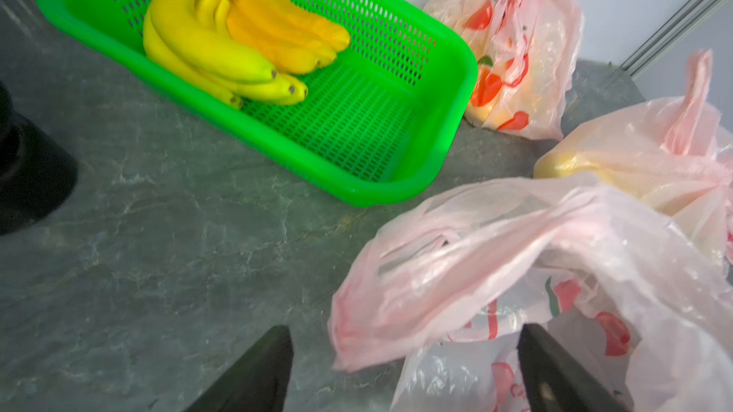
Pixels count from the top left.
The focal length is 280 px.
Query: For alignment with the plastic bag at x=514, y=14, how should the TCP move sideways and vertically in the tool frame?
(a) right: 145 millimeters and up: 105 millimeters
(b) right: 145 millimeters and down: 105 millimeters
(c) left: 145 millimeters and up: 105 millimeters
(d) left: 145 millimeters and down: 105 millimeters
Result: (a) right: 145 millimeters and up: 105 millimeters
Query: Quick one: fingertip distance to the banana at x=218, y=55?
(a) 266 millimeters
(b) 543 millimeters
Result: (a) 266 millimeters
Query: how far forward must the claw go to be level with the green basket at x=366, y=137
(a) 546 millimeters
(b) 288 millimeters
Result: (b) 288 millimeters
Query: If the hand keeps moving straight where it points, how far until the fingertips are level with the plastic bag at x=514, y=14?
(a) 659 millimeters
(b) 1264 millimeters
(c) 343 millimeters
Result: (c) 343 millimeters
Query: Left or right: where is the green basket at x=366, y=137 relative to the jaws?
(a) left
(b) right
Result: (a) left
